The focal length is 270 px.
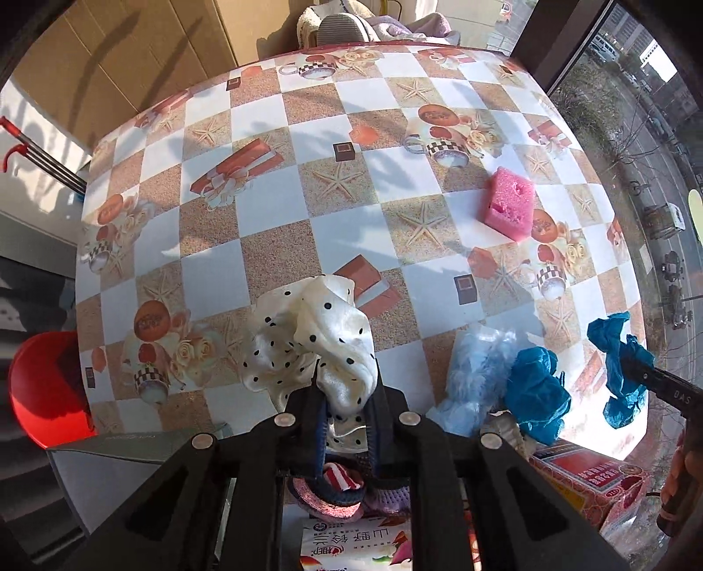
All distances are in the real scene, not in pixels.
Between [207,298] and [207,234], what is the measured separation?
0.204 ft

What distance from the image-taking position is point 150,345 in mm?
214

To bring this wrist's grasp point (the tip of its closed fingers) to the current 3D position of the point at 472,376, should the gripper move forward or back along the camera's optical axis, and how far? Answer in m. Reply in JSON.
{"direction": "forward", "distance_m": 0.045}

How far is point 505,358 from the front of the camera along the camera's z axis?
17.9 centimetres

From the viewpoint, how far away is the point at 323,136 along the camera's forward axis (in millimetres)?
245

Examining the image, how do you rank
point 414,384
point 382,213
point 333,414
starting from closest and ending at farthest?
point 333,414
point 414,384
point 382,213

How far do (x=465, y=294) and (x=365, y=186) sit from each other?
0.133 meters

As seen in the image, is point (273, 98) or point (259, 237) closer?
point (259, 237)

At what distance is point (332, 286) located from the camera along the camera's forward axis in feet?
0.335

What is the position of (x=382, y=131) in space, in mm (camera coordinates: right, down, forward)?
(40, -179, 247)

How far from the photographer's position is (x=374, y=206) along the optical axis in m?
0.234

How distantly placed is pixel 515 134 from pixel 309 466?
400 mm

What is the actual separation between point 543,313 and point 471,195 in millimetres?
142

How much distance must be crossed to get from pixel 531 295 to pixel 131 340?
41.1cm

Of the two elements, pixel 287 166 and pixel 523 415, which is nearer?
pixel 523 415

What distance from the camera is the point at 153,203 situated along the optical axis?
0.772ft

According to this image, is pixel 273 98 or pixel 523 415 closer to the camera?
pixel 523 415

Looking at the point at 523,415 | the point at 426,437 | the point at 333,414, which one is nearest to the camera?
the point at 426,437

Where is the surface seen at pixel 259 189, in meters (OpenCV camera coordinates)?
(-0.082, -0.106, 0.236)

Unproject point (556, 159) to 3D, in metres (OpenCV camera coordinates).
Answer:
(0.295, -0.195, 0.250)

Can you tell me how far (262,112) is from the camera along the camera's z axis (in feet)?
0.819

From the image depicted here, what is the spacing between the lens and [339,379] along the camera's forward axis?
0.296ft

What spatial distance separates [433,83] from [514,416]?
0.390 metres

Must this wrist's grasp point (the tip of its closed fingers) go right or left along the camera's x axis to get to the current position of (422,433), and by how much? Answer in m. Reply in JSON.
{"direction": "right", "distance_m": 0.023}

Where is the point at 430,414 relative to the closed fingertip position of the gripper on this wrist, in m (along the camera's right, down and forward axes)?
(0.066, 0.054, 0.058)

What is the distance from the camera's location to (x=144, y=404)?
0.673ft

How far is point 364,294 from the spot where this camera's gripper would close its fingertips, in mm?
101
